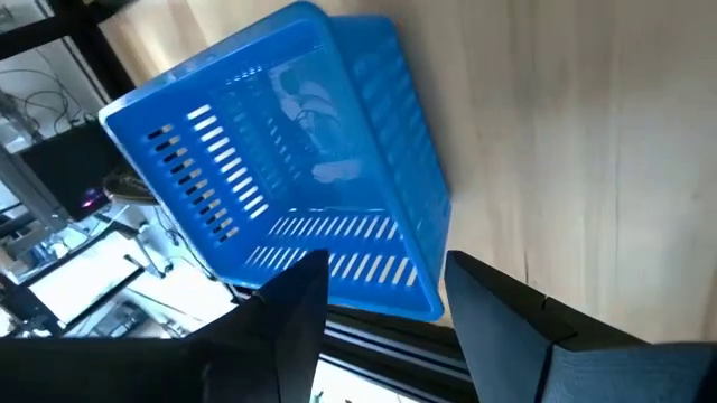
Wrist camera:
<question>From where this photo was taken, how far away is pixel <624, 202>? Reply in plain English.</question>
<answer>In this image, the depth of pixel <624, 202> is roughly 5.2 in.</answer>
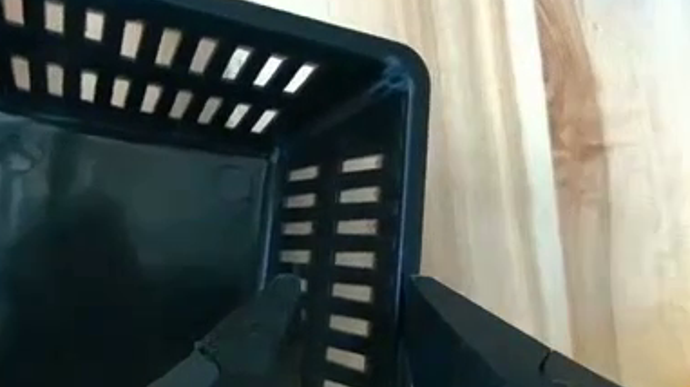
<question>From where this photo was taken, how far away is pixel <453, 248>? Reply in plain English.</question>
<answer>In this image, the depth of pixel <453, 248> is roughly 6.5 in.</answer>
